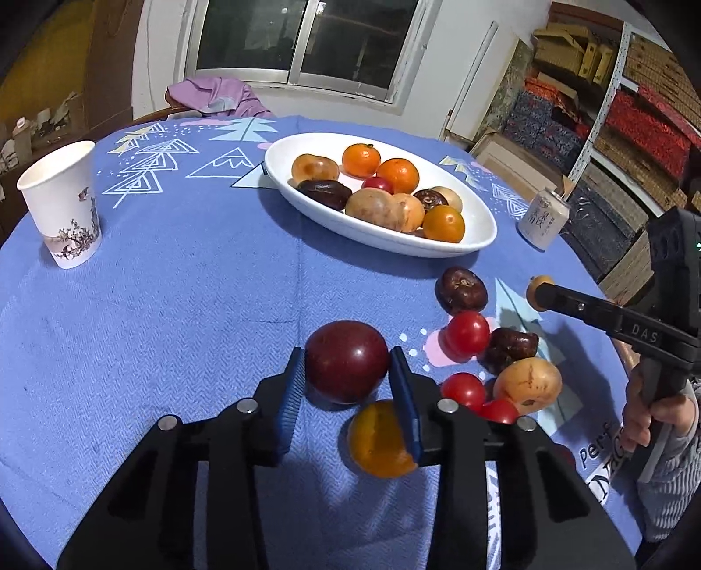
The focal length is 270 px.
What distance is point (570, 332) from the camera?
0.746 ft

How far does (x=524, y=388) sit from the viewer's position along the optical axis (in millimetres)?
124

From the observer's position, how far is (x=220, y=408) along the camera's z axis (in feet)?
0.365

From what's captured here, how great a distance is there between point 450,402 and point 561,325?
259 millimetres

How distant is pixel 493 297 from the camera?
0.226m

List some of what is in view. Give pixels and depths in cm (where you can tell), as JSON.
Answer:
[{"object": "dark red plum", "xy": [345, 360], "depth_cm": 11.0}, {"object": "tan fruit", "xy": [527, 383], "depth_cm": 12.3}, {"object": "purple cloth", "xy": [215, 96], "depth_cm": 70.8}, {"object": "white oval plate", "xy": [477, 211], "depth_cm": 28.9}, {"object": "paper cup", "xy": [66, 206]}, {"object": "orange fruit", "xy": [378, 438], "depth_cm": 9.7}]

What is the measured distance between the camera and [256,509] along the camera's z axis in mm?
44

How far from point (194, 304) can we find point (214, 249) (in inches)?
2.01

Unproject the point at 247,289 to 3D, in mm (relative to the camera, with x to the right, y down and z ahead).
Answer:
(-63, 0, 164)

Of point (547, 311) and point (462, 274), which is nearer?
point (462, 274)

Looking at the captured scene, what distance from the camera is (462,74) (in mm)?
1024

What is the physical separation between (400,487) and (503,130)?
184.1 cm

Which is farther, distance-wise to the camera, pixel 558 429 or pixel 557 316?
pixel 557 316

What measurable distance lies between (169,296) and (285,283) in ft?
0.256

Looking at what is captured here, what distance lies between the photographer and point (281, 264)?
7.32 inches

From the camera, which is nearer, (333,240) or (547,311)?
(333,240)

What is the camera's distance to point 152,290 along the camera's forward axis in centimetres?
14.2

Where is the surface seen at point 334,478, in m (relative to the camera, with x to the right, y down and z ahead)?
(-0.006, 0.088, 0.103)
